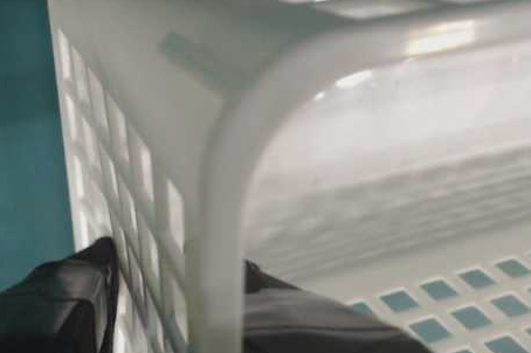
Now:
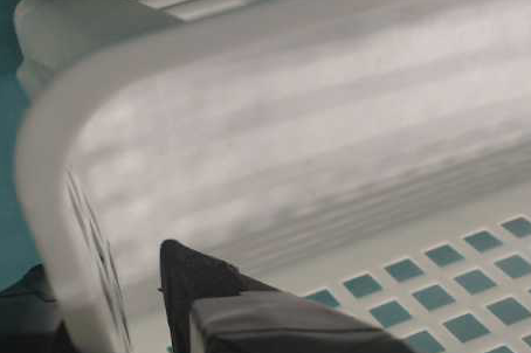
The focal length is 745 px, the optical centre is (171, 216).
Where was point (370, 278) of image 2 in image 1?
[364, 306]
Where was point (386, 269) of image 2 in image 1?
[381, 299]
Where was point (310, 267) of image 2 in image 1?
[305, 286]
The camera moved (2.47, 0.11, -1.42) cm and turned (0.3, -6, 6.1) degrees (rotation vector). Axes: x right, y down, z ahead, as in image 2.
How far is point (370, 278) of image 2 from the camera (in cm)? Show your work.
Match in image 1: (364, 306)
Lens distortion: small
Corrected for the turn = (364, 306) rotated by (-0.3, 6, -6.1) degrees = (459, 287)
Disparity in x = 459 − 370 = 89 px
Pixels from centre = 459 − 171 = 288 px
Depth = (focal length × move right − pixels from centre × move ahead) / disparity = (745 × 2.47 − 288 × (-1.42)) / 89 = (1840.15 − (-408.96)) / 89 = 2249.11 / 89 = 25.3 cm
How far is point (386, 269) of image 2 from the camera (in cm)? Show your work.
Match in image 1: (381, 299)
Lens distortion: small
Corrected for the turn = (381, 299) rotated by (-0.3, 6, -6.1) degrees = (476, 278)
Disparity in x = 476 − 386 = 90 px
Pixels from centre = 476 − 171 = 305 px
Depth = (focal length × move right − pixels from centre × move ahead) / disparity = (745 × 2.47 − 305 × (-1.42)) / 90 = (1840.15 − (-433.1)) / 90 = 2273.25 / 90 = 25.3 cm
